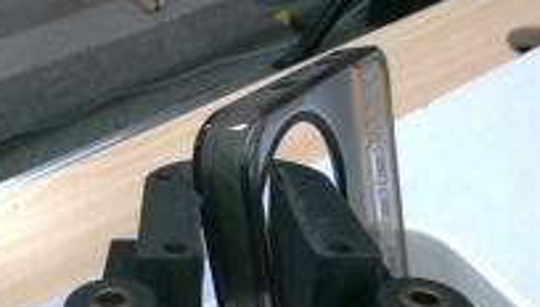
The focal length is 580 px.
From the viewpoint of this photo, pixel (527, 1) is 51.0 centimetres away.
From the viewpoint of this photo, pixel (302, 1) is 180.9 centimetres away.
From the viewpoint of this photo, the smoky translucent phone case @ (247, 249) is 9.4 centimetres away.
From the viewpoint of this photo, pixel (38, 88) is 145.8 centimetres away.
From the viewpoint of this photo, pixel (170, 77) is 151.0 centimetres away.
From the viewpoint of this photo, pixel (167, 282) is 7.5 centimetres away.
